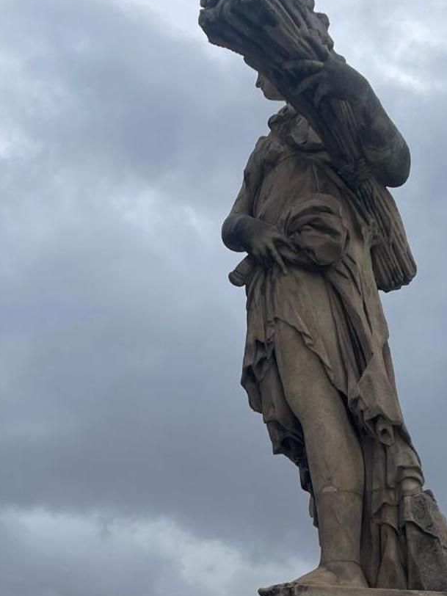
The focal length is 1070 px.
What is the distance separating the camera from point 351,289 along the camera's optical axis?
15.8 feet

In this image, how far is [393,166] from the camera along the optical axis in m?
5.03

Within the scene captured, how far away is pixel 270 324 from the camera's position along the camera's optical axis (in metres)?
4.82

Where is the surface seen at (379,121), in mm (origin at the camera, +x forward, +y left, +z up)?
(4932, -689, 769)

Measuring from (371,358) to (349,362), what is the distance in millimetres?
99

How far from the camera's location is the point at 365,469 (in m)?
4.40

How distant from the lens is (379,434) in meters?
4.40

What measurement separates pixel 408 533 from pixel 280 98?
7.64 ft

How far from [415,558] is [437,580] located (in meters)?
0.13

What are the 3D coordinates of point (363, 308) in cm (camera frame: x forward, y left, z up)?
(478, -62, -5)

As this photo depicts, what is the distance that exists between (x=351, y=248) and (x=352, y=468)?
1.09 meters

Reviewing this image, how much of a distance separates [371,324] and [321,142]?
0.95 m

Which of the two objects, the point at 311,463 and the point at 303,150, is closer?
the point at 311,463

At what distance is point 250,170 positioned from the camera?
549 cm

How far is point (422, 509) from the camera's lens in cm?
418

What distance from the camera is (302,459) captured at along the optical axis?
4.68 meters

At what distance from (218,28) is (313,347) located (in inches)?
56.8

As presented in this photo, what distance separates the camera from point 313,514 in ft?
14.6

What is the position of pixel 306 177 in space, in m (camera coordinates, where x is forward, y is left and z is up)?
(5.16, -0.39, 0.55)
